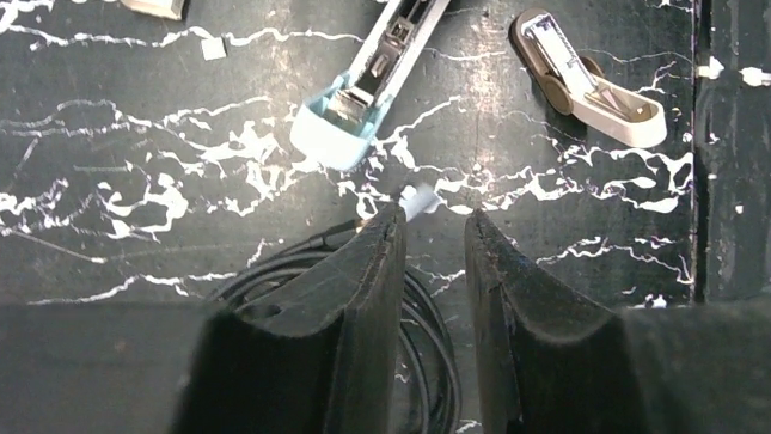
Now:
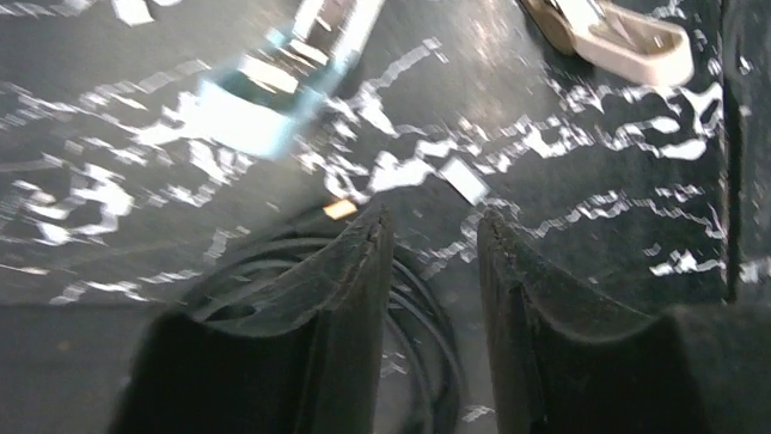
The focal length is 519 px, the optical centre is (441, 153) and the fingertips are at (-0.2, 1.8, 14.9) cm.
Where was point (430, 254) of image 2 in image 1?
[437, 275]
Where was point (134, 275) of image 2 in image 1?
[181, 271]
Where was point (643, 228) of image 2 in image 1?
[621, 270]
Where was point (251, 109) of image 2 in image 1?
[332, 131]
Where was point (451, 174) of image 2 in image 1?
[461, 208]
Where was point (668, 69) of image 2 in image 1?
[647, 133]
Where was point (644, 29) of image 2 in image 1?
[629, 98]
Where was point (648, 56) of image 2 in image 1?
[631, 121]
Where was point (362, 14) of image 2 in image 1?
[403, 67]
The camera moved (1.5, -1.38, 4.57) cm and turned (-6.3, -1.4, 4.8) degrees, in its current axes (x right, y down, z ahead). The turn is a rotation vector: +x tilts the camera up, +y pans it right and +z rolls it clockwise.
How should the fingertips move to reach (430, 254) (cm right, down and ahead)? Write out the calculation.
Same point in image 1: (437, 275)
Lens distortion: small
Without the rotation = (437, 275) rotated by (6.3, 1.4, -4.8) degrees = (457, 216)
Shift in y = 216 - 254 = -38 px
Pixels from centre = 216 - 153 = 63 px
Depth = (focal length * move down - pixels from centre * move ahead) / shift = (519 * (-1.38) - 63 * 4.57) / (-38) = (-716.22 - 287.91) / (-38) = -1004.13 / (-38) = 26.4 cm
Right of the camera = (x - centre x) * depth / focal length = (430 - 441) * 26.4 / 519 = -0.6 cm
Down from the camera = (y - centre y) * depth / focal length = (254 - 153) * 26.4 / 519 = 5.1 cm
From the fingertips = (right, down, depth) - fingertips = (-0.6, 5.1, 26.4) - (-0.2, 1.8, 14.9) = (-0.4, 3.3, 11.5) cm
Between the fingers? no
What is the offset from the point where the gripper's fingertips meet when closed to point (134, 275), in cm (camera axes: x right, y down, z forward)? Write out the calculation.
Same point in image 1: (181, 271)
Lens distortion: small
Without the rotation = (181, 271) rotated by (6.3, 1.4, -4.8) degrees = (210, 231)
Shift in x = 210 - 134 = 76 px
Pixels from centre = 210 - 441 = -231 px
Depth = (focal length * move right - pixels from centre * move ahead) / shift = (519 * 1.5 - (-231) * 4.57) / 76 = (778.5 - (-1055.67)) / 76 = 1834.17 / 76 = 24.1 cm
Right of the camera: about -14.4 cm
Down from the camera: about 5.8 cm
From the fingertips = (right, down, depth) - fingertips = (-14.4, 5.8, 24.1) - (-0.2, 1.8, 14.9) = (-14.2, 4.0, 9.2) cm
Between the fingers? no
